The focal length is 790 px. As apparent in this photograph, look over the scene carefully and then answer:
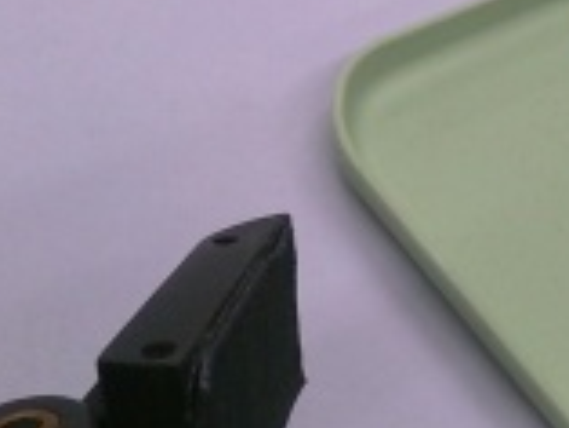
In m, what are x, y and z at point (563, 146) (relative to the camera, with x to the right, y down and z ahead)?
(0.080, -0.020, 0.219)

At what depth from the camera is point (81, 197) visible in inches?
8.05

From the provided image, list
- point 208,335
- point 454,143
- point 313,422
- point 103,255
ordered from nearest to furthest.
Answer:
point 208,335, point 313,422, point 103,255, point 454,143

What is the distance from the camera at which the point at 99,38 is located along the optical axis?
0.765 feet

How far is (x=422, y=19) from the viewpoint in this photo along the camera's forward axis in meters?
0.230

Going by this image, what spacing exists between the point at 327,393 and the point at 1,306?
0.073 metres

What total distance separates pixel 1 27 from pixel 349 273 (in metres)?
0.115

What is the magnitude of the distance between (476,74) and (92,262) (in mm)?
119

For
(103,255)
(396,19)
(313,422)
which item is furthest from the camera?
(396,19)

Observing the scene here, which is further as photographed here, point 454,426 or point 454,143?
point 454,143

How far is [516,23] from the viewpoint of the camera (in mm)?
245

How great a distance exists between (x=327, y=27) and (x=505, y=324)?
109mm

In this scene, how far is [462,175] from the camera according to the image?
0.210 m

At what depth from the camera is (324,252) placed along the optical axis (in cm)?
20.0

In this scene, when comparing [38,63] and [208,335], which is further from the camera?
[38,63]

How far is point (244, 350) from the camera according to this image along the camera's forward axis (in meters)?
0.085

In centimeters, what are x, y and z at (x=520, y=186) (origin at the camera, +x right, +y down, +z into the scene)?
(6.5, -0.8, 21.0)

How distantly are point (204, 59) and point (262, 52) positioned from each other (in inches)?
0.64

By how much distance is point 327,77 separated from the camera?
0.232 metres

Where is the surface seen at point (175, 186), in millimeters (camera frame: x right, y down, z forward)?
(-26, -7, 208)

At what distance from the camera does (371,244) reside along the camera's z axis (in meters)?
0.202

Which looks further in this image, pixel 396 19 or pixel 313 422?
pixel 396 19
